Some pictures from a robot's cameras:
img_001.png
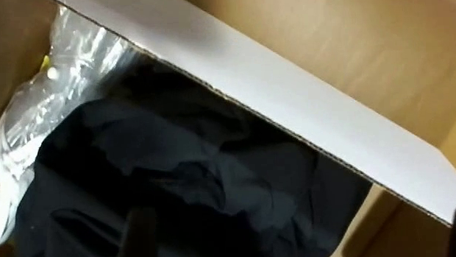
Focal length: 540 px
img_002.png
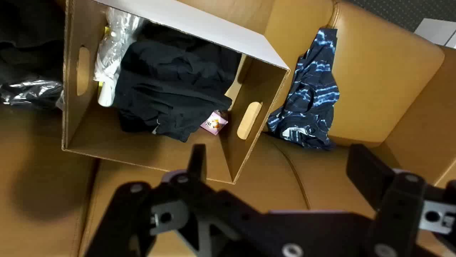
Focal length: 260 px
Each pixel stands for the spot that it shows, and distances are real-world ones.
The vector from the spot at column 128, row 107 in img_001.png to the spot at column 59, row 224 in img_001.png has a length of 11.3 cm.
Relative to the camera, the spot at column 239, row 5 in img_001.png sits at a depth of 56.6 cm.
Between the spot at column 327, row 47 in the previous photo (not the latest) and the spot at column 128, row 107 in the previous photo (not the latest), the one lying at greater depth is the spot at column 327, row 47 in the previous photo (not the latest).
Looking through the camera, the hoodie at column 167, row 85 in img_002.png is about 56.0 cm away.
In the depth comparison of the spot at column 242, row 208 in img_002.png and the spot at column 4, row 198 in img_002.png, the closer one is the spot at column 242, row 208 in img_002.png.
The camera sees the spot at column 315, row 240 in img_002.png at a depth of 8.3 cm.
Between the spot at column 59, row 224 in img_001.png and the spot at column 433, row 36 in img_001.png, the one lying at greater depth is the spot at column 433, row 36 in img_001.png.
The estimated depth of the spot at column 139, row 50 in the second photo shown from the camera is 58.6 cm.
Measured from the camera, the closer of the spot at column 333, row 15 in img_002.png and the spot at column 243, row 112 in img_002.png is the spot at column 243, row 112 in img_002.png.
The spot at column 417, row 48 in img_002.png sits 88.5 cm from the camera.
